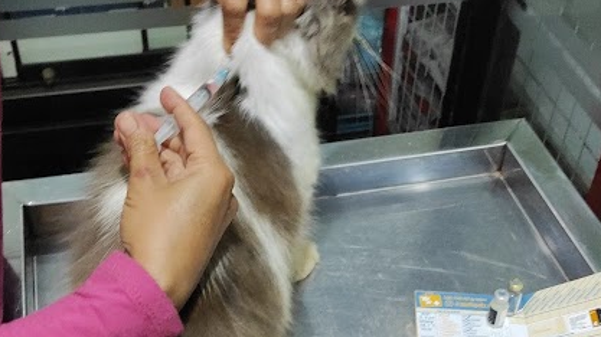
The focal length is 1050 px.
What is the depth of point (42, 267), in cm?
86.7
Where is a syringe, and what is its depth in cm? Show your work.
Position in the image: (193, 102)
Endpoints: (156, 141), (229, 66)
Size in pixels = sqrt((229 - 156)**2 + (141 - 66)**2) = 105 px
Actual size ~ 7.8 cm
Distance = focal length * actual size / size in pixels = 1050 * 7.8 / 105 = 78.0 cm
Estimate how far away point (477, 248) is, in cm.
90.7
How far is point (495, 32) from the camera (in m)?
1.05
